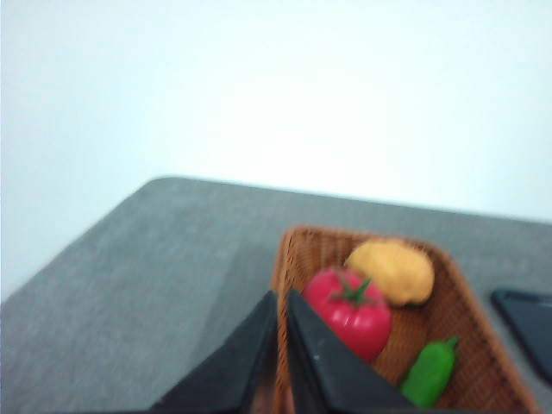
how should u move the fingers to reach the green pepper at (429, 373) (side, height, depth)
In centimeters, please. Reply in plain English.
11.6 centimeters to the right, 16.4 centimeters down and 14.3 centimeters forward in the hand's frame.
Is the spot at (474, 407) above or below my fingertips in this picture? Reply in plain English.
The spot at (474, 407) appears below the fingertips in the picture.
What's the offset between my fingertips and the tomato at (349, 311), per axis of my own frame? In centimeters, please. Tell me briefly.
5.4 centimeters to the right, 12.2 centimeters down and 16.7 centimeters forward.
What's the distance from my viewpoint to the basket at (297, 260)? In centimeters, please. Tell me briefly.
45.8 centimeters or so.
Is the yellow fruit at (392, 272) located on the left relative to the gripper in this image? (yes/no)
no
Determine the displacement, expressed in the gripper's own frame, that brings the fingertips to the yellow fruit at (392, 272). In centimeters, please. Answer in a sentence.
The hand-frame displacement from the fingertips to the yellow fruit at (392, 272) is 11.5 centimeters to the right, 13.8 centimeters down and 25.9 centimeters forward.
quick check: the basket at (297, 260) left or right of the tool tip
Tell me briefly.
From what I can see, right.
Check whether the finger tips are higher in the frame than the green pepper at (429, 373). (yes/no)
Yes.
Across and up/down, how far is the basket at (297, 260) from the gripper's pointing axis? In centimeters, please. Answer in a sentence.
The sideways and vertical offset from the gripper's axis to the basket at (297, 260) is 1.7 centimeters to the right and 14.7 centimeters down.
